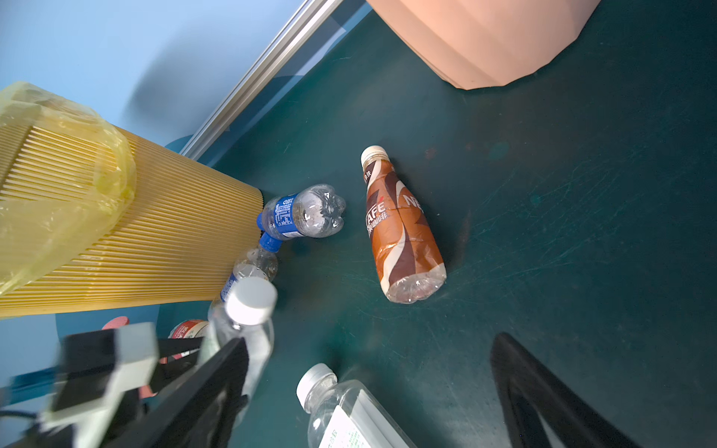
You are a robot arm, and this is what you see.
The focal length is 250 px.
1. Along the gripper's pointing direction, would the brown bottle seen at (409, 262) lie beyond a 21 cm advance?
No
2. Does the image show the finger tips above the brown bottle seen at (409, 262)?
No.
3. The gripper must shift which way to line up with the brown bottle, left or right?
I'd say right.
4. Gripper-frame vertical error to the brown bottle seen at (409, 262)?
You'd move 3.7 cm down.
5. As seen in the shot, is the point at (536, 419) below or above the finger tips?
The point at (536, 419) appears below the finger tips in the shot.
